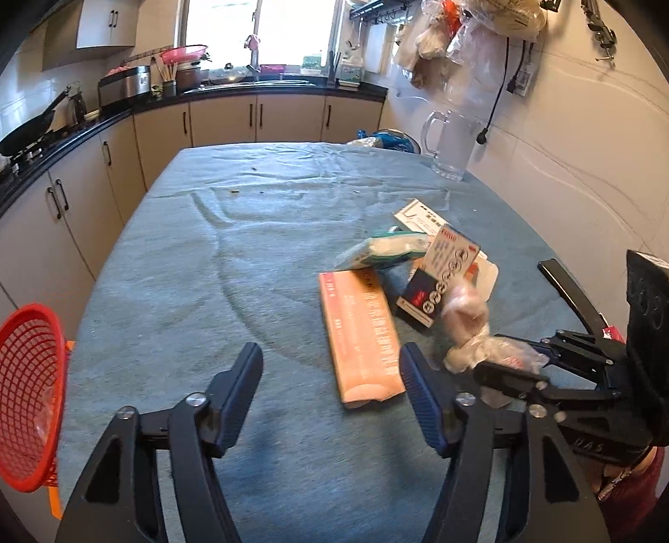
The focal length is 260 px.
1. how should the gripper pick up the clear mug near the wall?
Grip it gently by the handle or body and keep it upright, since it could be breakable.
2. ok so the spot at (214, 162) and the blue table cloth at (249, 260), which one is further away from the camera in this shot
The spot at (214, 162)
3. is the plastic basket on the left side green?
No, the basket on the left is red.
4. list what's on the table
An orange packet, a few small boxes, a white and teal packet, some plastic wrapping, a clear mug, a blue bag and a dark flat object near the right edge.
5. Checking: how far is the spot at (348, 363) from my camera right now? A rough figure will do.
15 cm
